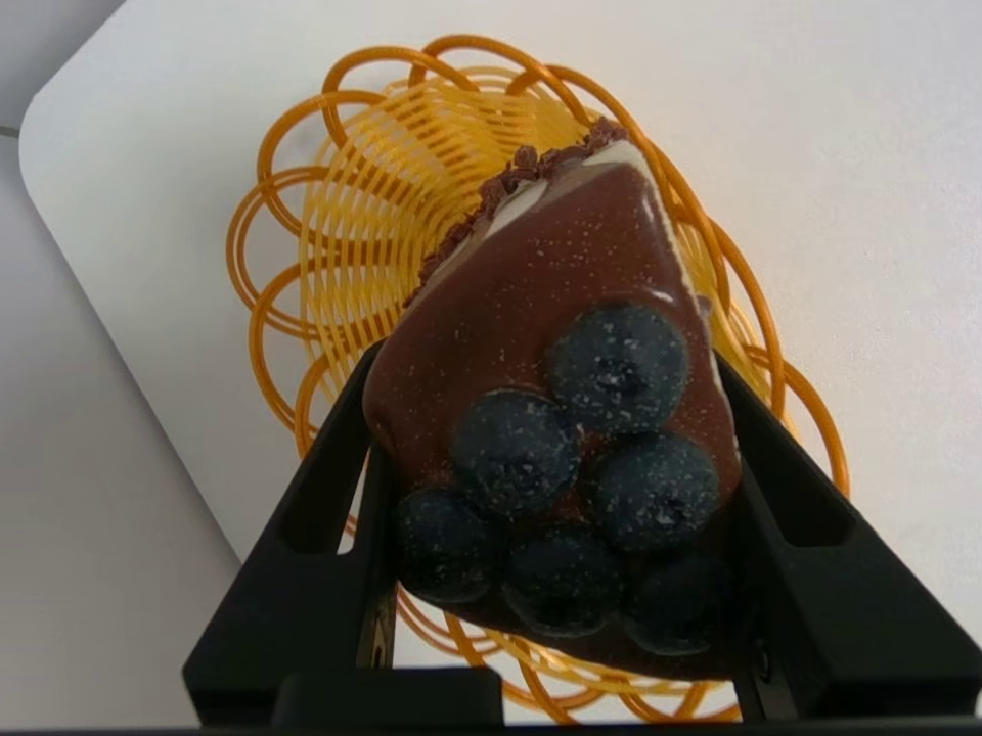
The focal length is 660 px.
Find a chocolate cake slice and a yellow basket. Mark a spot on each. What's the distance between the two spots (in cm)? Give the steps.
Chocolate cake slice: at (548, 412), depth ≈ 9.3 cm
Yellow basket: at (430, 136), depth ≈ 17.7 cm
Gap in the image plane ≈ 7.3 cm
Depth gap = 17.7 − 9.3 = 8.4 cm
Total distance = √(gap in the image plane² + depth gap²) = √(7.3² + 8.4²) = 11.1 cm
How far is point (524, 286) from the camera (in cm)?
9.3
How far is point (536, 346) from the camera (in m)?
0.09
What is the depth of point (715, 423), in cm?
9.4
